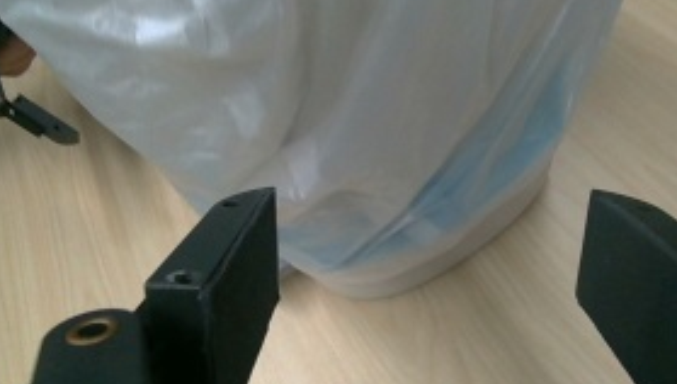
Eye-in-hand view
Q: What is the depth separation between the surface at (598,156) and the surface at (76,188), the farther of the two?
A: 9.7 centimeters
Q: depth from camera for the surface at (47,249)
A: 39.8 centimeters
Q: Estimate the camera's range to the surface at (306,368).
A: 30.3 centimeters
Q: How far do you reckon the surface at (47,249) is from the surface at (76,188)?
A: 5.1 centimeters
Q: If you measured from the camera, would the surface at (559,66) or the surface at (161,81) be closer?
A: the surface at (161,81)
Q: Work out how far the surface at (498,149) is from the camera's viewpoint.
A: 19.9 centimeters
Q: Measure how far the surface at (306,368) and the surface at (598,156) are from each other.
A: 22.3 centimeters
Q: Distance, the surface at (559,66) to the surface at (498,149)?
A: 3.8 centimeters
